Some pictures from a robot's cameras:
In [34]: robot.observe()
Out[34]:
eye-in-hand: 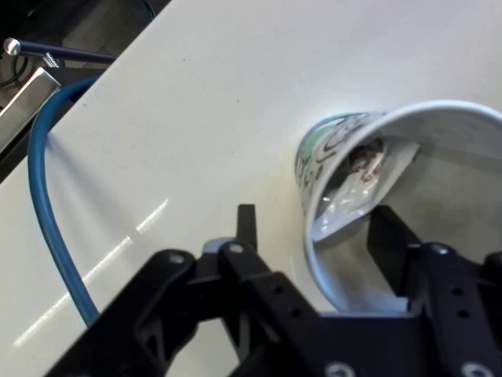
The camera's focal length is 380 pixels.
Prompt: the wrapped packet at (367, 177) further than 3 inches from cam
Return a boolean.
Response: true

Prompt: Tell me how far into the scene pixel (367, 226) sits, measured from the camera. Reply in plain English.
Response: About 10.2 inches.

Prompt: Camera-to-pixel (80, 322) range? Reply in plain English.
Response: Estimated at 10.7 inches.

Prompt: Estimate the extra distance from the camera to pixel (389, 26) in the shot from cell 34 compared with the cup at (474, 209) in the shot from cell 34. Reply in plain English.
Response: I'd say 2.0 inches.

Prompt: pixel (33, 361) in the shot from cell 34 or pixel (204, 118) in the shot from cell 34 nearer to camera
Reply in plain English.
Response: Looks like pixel (204, 118) in the shot from cell 34.

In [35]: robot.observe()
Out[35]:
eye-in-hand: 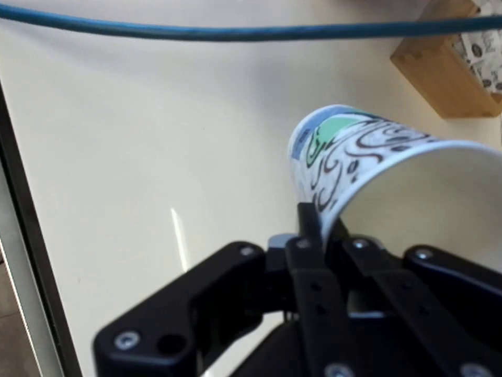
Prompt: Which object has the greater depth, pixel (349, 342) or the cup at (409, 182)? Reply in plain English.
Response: The farther one is the cup at (409, 182).

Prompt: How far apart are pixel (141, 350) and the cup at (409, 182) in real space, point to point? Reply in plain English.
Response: Approximately 6.2 inches.

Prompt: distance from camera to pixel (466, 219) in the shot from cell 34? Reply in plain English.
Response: Approximately 7.2 inches.

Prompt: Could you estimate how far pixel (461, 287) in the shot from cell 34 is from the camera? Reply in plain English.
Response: Looks like 3.9 inches.

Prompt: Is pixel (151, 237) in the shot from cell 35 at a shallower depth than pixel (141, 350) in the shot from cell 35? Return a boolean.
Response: false

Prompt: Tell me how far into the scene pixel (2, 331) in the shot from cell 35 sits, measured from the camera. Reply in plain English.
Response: About 42.8 inches.

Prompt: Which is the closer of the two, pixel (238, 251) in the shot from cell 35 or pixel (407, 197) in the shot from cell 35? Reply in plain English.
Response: The nearer one is pixel (238, 251) in the shot from cell 35.

